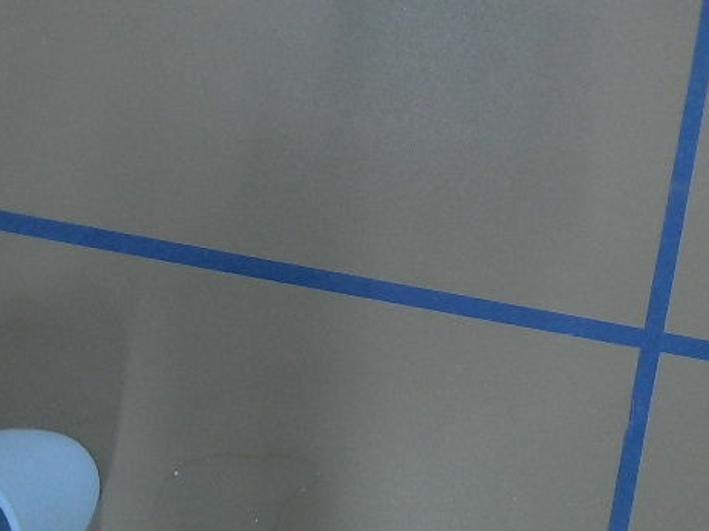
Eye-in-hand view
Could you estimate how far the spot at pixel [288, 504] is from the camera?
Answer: 34.6 cm.
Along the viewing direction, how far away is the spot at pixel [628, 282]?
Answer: 34.9 cm.
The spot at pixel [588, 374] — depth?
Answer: 34.8 cm.
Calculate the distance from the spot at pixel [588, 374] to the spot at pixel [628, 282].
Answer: 5.0 cm.
